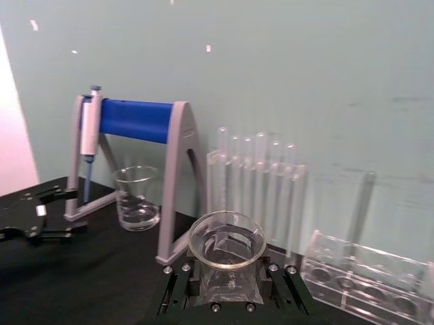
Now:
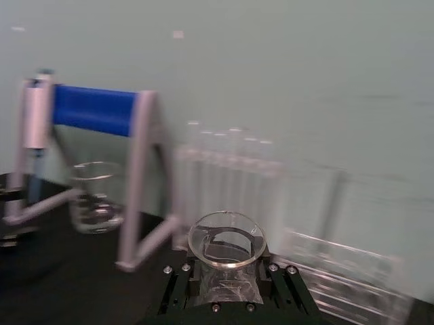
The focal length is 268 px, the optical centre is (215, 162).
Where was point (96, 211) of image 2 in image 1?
[139, 211]
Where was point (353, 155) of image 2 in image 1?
[381, 157]
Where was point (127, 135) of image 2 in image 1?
[165, 142]
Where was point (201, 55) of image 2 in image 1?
[230, 66]
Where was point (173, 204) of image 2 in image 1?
[206, 206]
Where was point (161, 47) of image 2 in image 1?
[194, 60]
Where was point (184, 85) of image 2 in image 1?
[215, 94]
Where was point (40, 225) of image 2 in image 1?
[91, 222]
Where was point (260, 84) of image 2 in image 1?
[285, 91]
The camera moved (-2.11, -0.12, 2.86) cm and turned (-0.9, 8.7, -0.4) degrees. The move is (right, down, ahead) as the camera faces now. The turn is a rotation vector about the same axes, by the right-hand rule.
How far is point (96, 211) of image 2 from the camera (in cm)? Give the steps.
Match in image 1: (139, 211)
Lens distortion: small
With the camera's turn undone = (139, 211) rotated by (0.9, -8.7, 0.4) degrees = (93, 209)
Parallax in x = 93 - 96 = -3 px, too small to triangulate
Depth: about 52.4 cm
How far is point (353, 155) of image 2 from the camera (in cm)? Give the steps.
Match in image 1: (381, 157)
Lens distortion: small
With the camera's turn undone = (381, 157) rotated by (0.9, -8.7, 0.4) degrees = (329, 154)
Parallax in x = 329 - 353 = -24 px
Pixels from centre = 329 - 215 = 114 px
Depth = (focal length * move right - pixels from centre * move ahead) / parallax = (268 * (-2.11) - 114 * 2.86) / (-24) = (-565.48 - 326.04) / (-24) = -891.52 / (-24) = 37.1 cm
